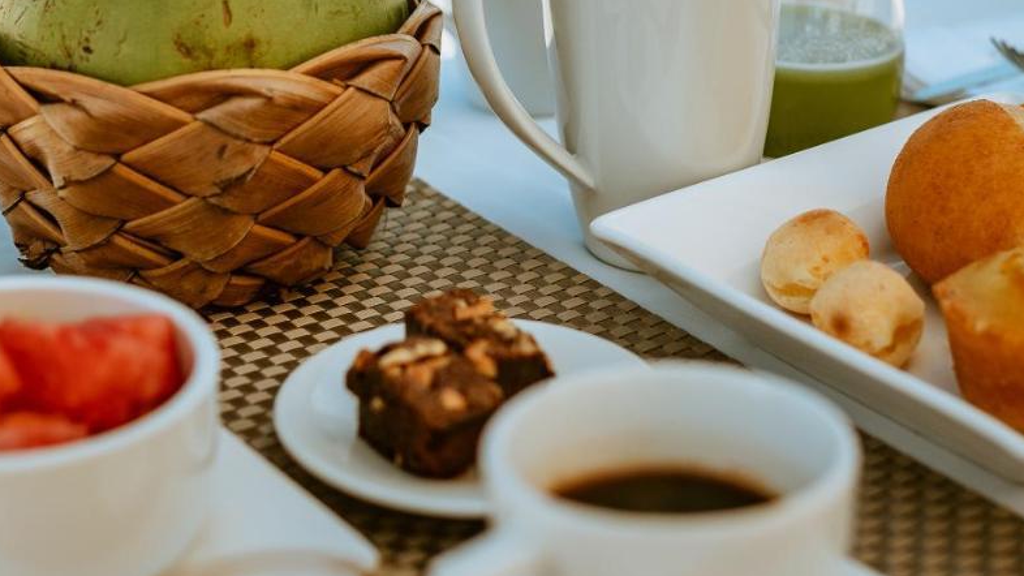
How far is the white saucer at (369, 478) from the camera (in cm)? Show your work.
Opposite edges: (292, 372), (638, 360)
Actual span ≈ 14.1 cm
Span in the image = sqrt((638 - 292)^2 + (372 - 360)^2) = 346 px
Focal length ≈ 1780 px
Depth = focal length * actual span / span in the image = 1780 * 14.1 / 346 = 72.5 cm
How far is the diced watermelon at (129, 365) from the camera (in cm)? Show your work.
Opposite edges: (115, 315), (138, 418)
Actual span ≈ 3.7 cm
Span in the image = sqrt((138 - 115)^2 + (418 - 315)^2) = 106 px
Depth = focal length * actual span / span in the image = 1780 * 3.7 / 106 = 62.1 cm
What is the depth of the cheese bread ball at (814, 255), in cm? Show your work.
Opposite edges: (767, 296), (850, 218)
Actual span ≈ 5.3 cm
Span in the image = sqrt((850 - 767)^2 + (296 - 218)^2) = 114 px
Depth = focal length * actual span / span in the image = 1780 * 5.3 / 114 = 82.8 cm
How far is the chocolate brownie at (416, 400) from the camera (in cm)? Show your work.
Opposite edges: (350, 392), (503, 392)
Actual span ≈ 5.9 cm
Span in the image = 503 - 350 = 153 px
Depth = focal length * actual span / span in the image = 1780 * 5.9 / 153 = 68.6 cm
